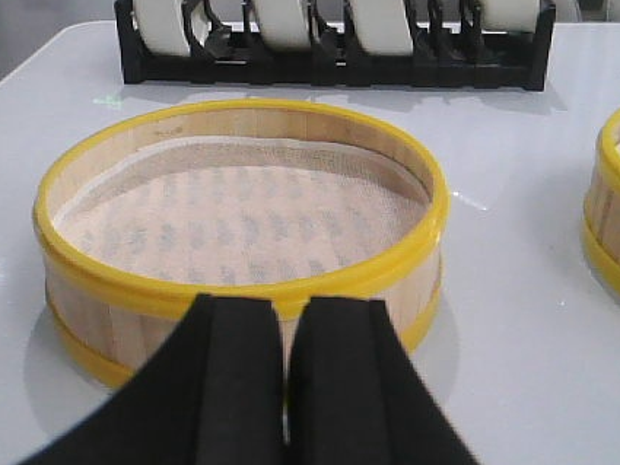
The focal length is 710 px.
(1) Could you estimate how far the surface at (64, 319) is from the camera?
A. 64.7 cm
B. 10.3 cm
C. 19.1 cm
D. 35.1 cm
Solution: D
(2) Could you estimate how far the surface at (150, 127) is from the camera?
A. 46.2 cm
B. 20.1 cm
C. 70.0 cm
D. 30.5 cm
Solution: A
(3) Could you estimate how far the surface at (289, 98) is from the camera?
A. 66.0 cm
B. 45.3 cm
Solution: A
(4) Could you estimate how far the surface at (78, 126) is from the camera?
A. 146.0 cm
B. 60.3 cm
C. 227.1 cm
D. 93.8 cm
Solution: B
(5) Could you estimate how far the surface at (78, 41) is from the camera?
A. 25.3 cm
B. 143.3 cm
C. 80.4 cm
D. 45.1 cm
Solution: C
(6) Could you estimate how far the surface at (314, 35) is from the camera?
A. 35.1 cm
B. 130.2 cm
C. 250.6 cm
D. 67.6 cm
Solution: D
